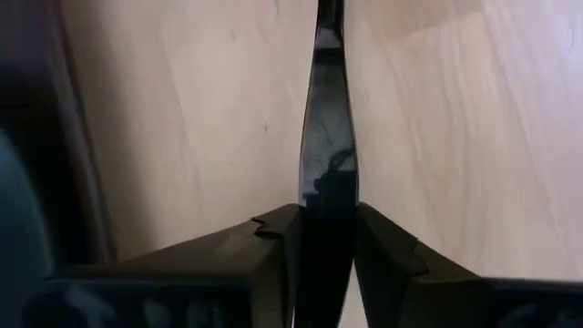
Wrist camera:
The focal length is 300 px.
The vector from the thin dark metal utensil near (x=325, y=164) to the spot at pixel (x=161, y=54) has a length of 10.4 cm.
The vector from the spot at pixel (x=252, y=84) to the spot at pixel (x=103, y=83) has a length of 7.6 cm.
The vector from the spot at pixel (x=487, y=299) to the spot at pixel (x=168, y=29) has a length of 15.9 cm.
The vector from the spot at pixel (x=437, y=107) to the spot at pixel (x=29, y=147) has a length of 16.5 cm.
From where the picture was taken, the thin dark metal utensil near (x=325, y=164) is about 9.4 cm away.
